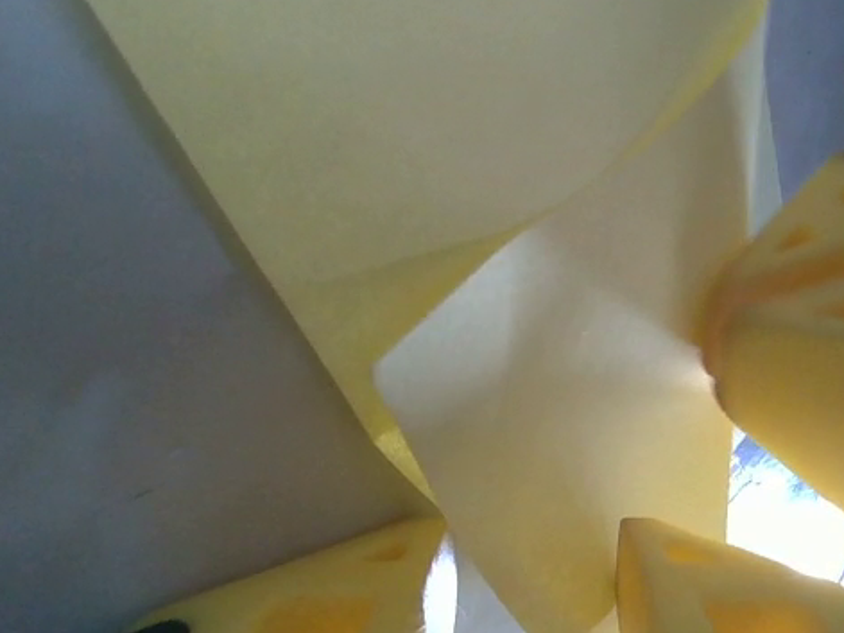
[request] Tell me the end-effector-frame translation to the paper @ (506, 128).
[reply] left by 0.2 in / up by 2.0 in / forward by 0.8 in
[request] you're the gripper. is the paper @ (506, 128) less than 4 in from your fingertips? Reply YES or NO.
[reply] YES
